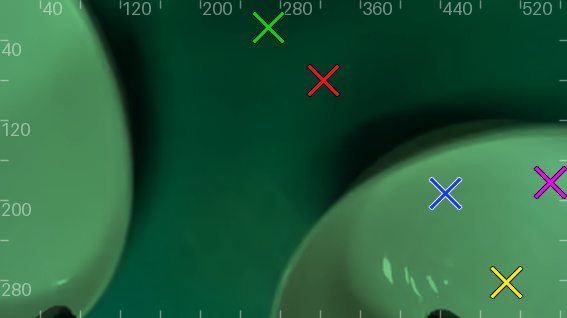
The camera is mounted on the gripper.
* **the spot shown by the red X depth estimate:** 154 mm
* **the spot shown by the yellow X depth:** 166 mm
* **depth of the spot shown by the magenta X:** 153 mm
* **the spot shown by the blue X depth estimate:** 159 mm
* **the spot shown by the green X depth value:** 151 mm
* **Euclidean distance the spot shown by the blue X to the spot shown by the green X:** 73 mm
